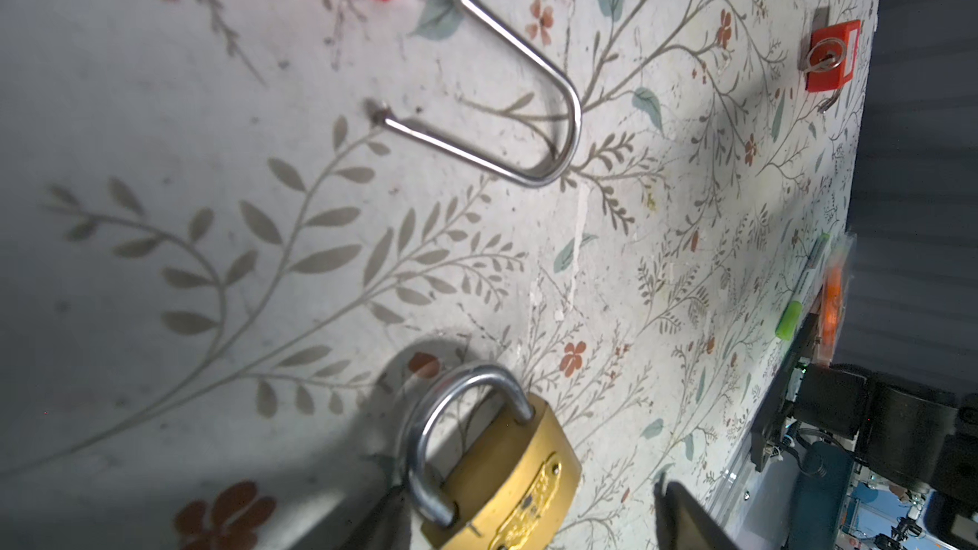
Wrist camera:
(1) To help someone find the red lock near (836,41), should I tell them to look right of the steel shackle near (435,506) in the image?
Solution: yes
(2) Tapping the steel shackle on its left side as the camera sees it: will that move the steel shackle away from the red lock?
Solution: no
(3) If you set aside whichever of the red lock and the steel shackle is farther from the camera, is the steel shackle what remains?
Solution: yes
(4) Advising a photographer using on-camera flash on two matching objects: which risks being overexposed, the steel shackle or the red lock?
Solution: the steel shackle
